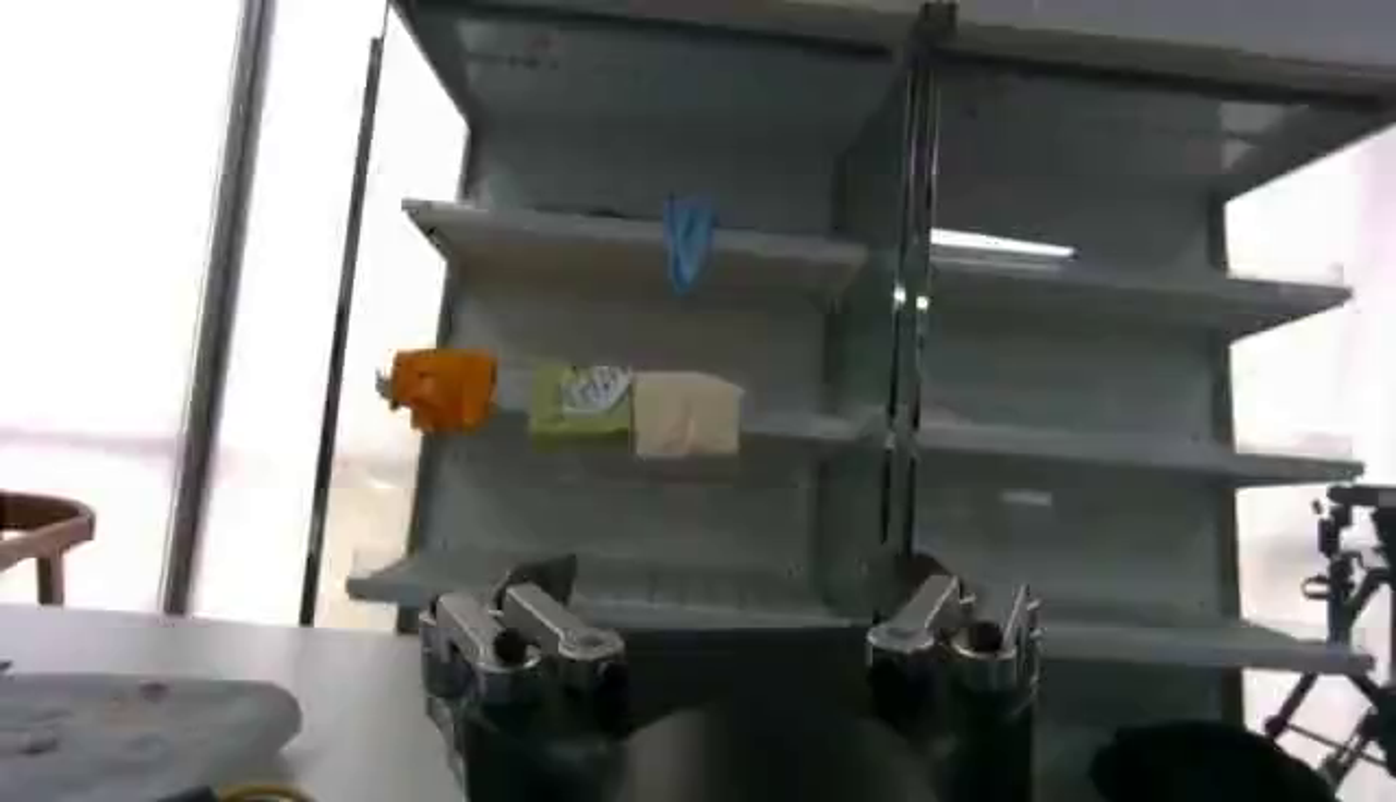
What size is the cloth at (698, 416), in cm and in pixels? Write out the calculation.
Real span ≈ 18.6 cm
Edges: (635, 416), (738, 416)
Span in pixels = 738 - 635 = 103 px
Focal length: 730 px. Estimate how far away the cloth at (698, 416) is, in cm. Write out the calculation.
Depth = focal length × real span / span in pixels = 730 × 18.6 / 103 = 131.8 cm
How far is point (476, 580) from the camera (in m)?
1.355
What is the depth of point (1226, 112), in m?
1.431
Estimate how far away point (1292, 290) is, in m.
1.456
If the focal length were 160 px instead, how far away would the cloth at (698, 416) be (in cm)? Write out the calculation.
Depth = focal length × real span / span in pixels = 160 × 18.6 / 103 = 28.9 cm
